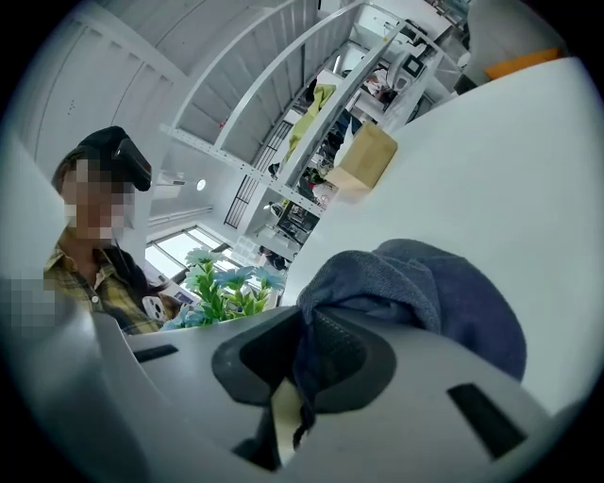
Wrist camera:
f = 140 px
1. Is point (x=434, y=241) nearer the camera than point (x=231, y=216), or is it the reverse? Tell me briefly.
Going with point (x=434, y=241).
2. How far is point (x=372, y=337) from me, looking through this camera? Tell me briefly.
Approximately 60 millimeters.
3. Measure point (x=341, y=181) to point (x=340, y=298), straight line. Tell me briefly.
About 340 millimeters apart.
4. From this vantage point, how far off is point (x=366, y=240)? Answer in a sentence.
It's about 209 millimeters away.
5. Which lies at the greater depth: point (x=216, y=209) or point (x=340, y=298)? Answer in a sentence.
That would be point (x=216, y=209).
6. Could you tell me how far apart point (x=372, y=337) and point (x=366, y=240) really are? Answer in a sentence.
They're about 167 millimeters apart.
